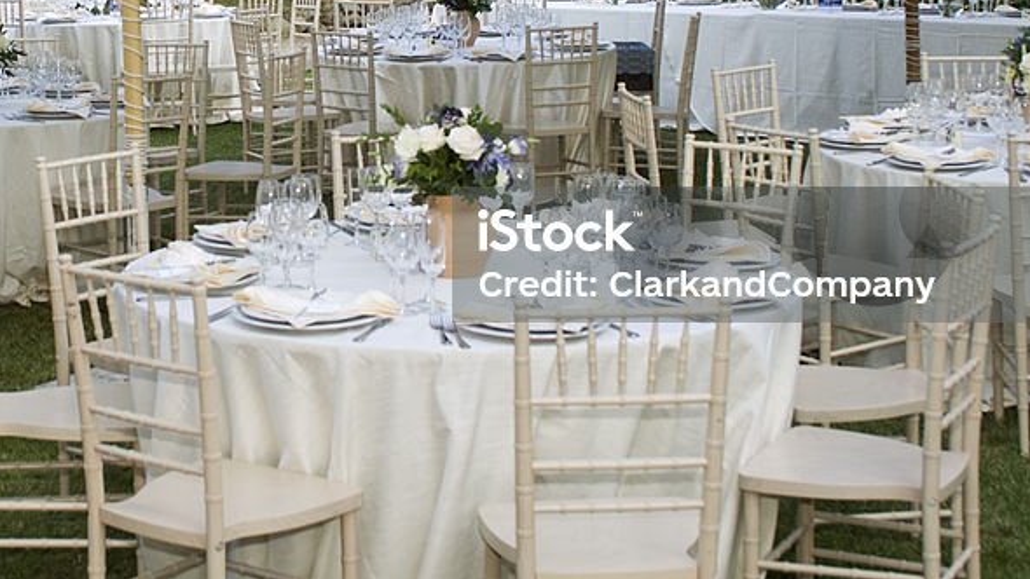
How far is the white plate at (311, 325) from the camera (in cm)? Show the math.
Edge pixels: (230, 314), (378, 323)
Real size ~ 36.8 cm
Size in pixels = sqrt((378 - 230)**2 + (323 - 314)**2) = 148 px
Focal length ~ 1660 px
Distance = focal length * real size / size in pixels = 1660 * 36.8 / 148 = 412.8 cm
